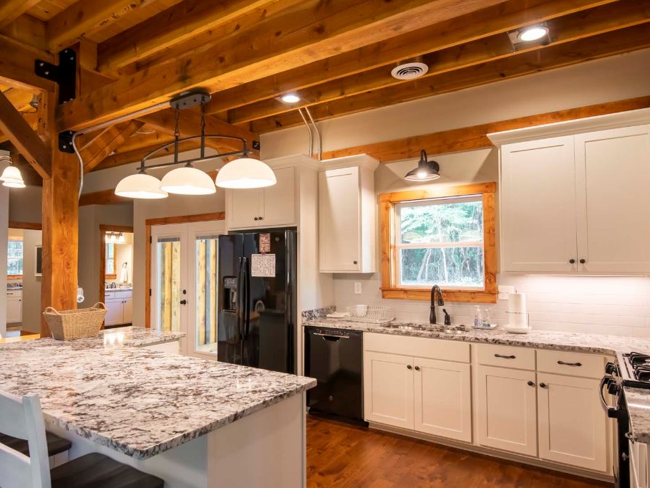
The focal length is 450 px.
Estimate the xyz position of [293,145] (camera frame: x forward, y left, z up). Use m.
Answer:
(4.65, 0.34, 1.01)

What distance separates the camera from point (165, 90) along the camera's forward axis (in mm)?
2579

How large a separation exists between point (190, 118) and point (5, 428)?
2995 millimetres

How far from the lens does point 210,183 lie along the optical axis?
7.85ft

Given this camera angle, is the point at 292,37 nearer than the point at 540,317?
Yes

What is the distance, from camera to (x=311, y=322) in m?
3.87

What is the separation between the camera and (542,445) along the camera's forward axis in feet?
9.89

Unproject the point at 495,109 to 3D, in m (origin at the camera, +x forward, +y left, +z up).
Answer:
(3.74, -1.34, 1.07)

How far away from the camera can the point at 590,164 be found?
3.10m

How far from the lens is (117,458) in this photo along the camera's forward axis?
1.60 meters

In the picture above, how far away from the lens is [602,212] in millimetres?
3055

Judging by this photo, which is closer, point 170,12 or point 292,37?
point 292,37

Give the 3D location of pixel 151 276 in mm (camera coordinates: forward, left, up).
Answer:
(6000, 2408, -447)

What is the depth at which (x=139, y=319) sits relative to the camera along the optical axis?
6.04 meters

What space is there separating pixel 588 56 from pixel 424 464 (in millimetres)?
3044

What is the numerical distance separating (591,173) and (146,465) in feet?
10.1

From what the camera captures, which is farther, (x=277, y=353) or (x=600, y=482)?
(x=277, y=353)

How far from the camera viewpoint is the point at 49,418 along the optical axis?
1.35m

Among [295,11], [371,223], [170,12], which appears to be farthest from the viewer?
[371,223]

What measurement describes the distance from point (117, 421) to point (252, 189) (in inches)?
123

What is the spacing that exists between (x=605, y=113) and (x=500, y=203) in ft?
3.08

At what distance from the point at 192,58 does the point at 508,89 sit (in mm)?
2495

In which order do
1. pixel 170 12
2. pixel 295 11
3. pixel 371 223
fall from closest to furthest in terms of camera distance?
1. pixel 295 11
2. pixel 170 12
3. pixel 371 223
